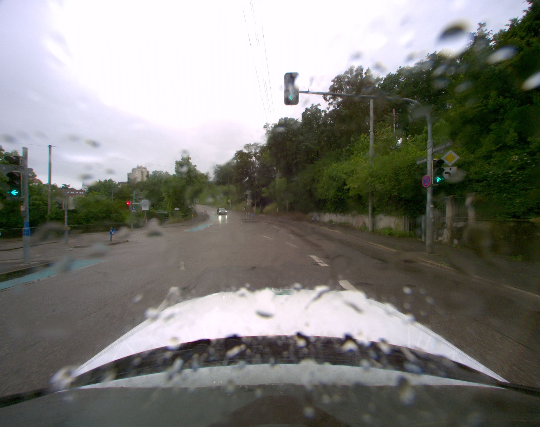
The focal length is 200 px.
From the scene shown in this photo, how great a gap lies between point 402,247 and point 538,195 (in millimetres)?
3853

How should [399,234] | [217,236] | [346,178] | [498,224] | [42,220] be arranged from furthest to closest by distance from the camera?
[42,220]
[346,178]
[217,236]
[399,234]
[498,224]

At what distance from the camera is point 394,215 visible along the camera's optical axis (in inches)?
469

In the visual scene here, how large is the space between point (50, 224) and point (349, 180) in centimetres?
3023

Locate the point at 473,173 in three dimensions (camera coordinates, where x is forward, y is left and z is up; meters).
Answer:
(7.25, -7.16, 1.38)

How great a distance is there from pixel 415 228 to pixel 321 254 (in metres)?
6.99

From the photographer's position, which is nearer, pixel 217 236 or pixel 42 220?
pixel 217 236

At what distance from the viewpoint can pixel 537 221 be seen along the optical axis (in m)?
5.50

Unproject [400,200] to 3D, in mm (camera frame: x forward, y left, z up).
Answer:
(11527, -7201, 675)

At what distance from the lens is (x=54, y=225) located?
22326mm

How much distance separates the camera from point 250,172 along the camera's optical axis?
52.1m

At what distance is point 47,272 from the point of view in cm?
618

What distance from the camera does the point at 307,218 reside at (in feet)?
94.9

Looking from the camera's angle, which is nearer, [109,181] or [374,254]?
[374,254]

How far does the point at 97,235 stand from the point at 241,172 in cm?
3568

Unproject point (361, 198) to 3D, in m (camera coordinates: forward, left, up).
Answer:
(15.51, -6.76, 1.06)

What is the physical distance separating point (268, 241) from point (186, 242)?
15.7 feet

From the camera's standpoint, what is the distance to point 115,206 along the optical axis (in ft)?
81.4

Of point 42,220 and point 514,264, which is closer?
point 514,264

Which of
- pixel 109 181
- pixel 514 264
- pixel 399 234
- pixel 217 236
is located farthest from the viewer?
pixel 109 181

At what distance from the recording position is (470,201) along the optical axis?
7416mm

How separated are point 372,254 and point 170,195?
34153mm

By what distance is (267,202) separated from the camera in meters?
53.8
